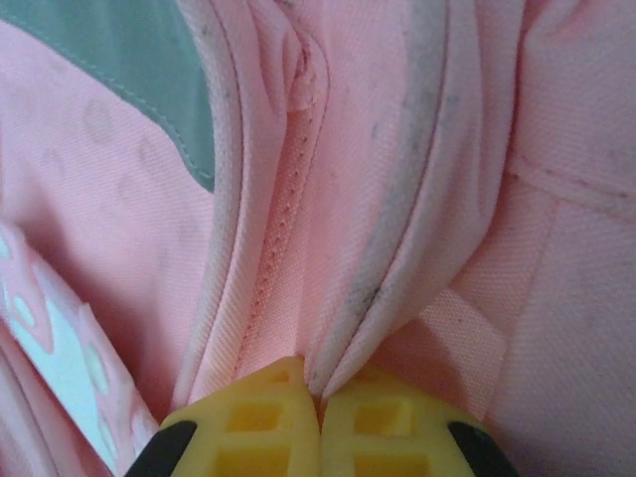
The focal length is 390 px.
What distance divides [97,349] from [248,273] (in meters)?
0.056

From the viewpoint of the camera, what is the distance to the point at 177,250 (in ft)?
0.345

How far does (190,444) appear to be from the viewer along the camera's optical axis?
0.057 m

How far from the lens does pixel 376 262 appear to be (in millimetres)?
70

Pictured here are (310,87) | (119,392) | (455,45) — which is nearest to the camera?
(455,45)

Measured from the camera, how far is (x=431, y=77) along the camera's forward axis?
0.061 metres

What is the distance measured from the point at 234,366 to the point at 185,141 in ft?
0.182

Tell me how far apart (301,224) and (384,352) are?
0.036 m

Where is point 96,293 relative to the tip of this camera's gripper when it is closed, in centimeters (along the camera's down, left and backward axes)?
(-1.5, 7.4, -3.5)

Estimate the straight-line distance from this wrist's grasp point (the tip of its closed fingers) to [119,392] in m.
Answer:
0.059

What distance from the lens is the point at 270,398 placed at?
71mm

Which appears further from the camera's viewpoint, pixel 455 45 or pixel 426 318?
pixel 426 318

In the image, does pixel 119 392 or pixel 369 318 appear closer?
pixel 369 318

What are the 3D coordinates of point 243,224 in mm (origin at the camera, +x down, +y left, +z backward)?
(-3, 16, -85)

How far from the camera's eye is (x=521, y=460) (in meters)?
0.075

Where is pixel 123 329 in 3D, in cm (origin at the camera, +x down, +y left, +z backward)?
(2.9, 6.2, -12.6)

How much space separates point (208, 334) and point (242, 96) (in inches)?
2.19

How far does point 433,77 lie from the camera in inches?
2.42

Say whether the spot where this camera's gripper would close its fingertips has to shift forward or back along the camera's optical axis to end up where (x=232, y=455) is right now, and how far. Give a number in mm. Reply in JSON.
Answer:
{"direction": "back", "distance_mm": 35}

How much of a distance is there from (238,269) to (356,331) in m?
0.031

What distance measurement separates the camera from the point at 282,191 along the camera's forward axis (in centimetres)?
8.8

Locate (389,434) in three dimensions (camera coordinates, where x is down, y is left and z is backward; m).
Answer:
(0.032, -0.012, -0.063)

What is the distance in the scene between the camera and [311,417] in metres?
0.065

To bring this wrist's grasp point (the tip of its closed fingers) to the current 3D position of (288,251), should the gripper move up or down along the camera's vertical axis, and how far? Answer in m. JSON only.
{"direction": "up", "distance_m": 0.031}

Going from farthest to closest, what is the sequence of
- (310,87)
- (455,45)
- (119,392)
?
(119,392), (310,87), (455,45)
